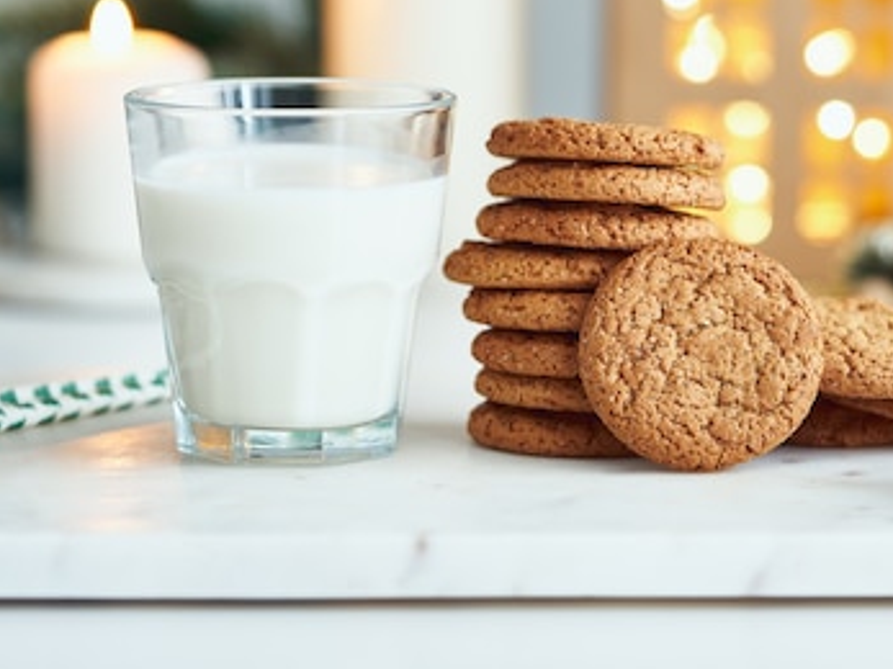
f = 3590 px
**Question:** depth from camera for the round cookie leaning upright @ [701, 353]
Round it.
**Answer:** 86 centimeters.

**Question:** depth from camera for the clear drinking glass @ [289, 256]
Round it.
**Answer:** 87 centimeters.

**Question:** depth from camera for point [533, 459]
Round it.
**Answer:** 88 centimeters.

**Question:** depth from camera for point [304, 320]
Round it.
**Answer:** 87 centimeters.

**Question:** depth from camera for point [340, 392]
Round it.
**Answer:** 87 centimeters.

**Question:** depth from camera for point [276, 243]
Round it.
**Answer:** 86 centimeters.

